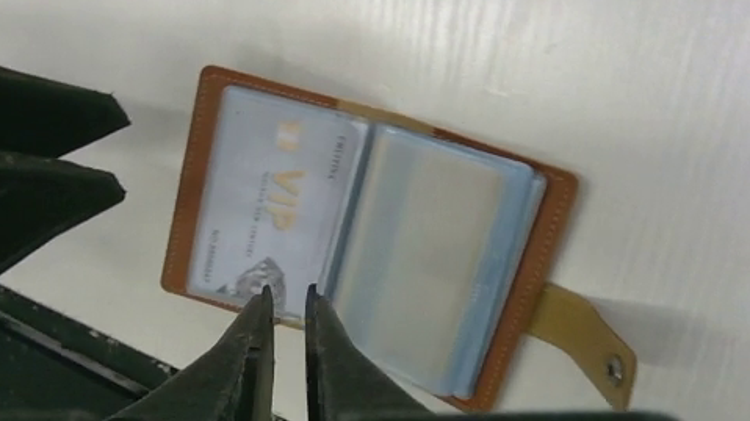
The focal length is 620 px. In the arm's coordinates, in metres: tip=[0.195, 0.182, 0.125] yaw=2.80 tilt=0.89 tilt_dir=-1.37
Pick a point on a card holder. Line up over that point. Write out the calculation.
Card holder: at (425, 227)
Spot straight below the gripper: (452, 242)
Gap right in the picture ≈ -0.011 m
Gap up in the picture ≈ 0.005 m
Picture right, in the arm's axes = (cos(yaw), sin(yaw)) = (cos(2.80), sin(2.80)) = (-0.942, 0.335)
Picture up, in the arm's axes = (-sin(yaw), cos(yaw)) = (-0.335, -0.942)
Move = gap right * picture right + gap up * picture up = -0.011 * (-0.942, 0.335) + 0.005 * (-0.335, -0.942) = (0.009, -0.008) m
New position = tip + move = (0.195, 0.182) + (0.009, -0.008) = (0.204, 0.174) m
Length of the move = sqrt(0.009^2 + (-0.008)^2) = 0.012 m
Lined up before the move (within 0.02 m)? 0.012 < 0.02, so yes
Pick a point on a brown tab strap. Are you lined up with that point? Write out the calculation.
Brown tab strap: at (567, 321)
Spot straight below the gripper: (452, 242)
Gap right in the picture ≈ 0.044 m
Gap up in the picture ≈ -0.026 m
Picture right, in the arm's axes = (cos(yaw), sin(yaw)) = (cos(2.80), sin(2.80)) = (-0.942, 0.335)
Picture up, in the arm's axes = (-sin(yaw), cos(yaw)) = (-0.335, -0.942)
Move = gap right * picture right + gap up * picture up = 0.044 * (-0.942, 0.335) + (-0.026) * (-0.335, -0.942) = (-0.033, 0.039) m
New position = tip + move = (0.195, 0.182) + (-0.033, 0.039) = (0.162, 0.221) m
Length of the move = sqrt((-0.033)^2 + 0.039^2) = 0.051 m
Lined up (within 0.02 m)? 0.051 >= 0.02, so no
